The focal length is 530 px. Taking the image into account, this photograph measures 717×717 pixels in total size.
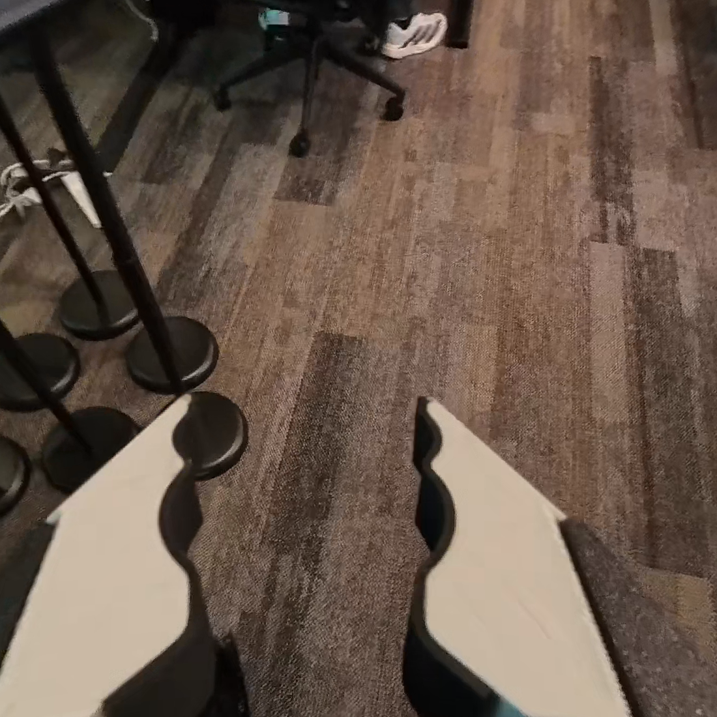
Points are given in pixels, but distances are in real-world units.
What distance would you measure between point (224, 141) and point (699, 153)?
1612 mm

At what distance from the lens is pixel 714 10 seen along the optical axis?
100.59 inches

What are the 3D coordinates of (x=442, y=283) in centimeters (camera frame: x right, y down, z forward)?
(23.7, -19.1, 163.3)

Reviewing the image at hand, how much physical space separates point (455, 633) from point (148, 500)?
57 mm

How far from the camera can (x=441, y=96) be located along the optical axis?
217.0 centimetres

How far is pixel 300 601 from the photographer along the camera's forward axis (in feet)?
3.51

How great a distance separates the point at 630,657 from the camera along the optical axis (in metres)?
0.07

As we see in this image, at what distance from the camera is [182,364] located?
1382 millimetres

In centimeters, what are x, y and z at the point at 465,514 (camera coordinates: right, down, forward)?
(1.9, 2.9, 9.1)

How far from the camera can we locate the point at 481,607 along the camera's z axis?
0.07 m

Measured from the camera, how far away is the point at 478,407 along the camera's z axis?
4.561 ft

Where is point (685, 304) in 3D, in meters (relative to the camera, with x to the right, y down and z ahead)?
(0.920, -0.122, 1.627)

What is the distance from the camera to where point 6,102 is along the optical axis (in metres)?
2.06

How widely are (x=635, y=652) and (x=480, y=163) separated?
2032 mm

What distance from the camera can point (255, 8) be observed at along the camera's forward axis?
8.093 feet
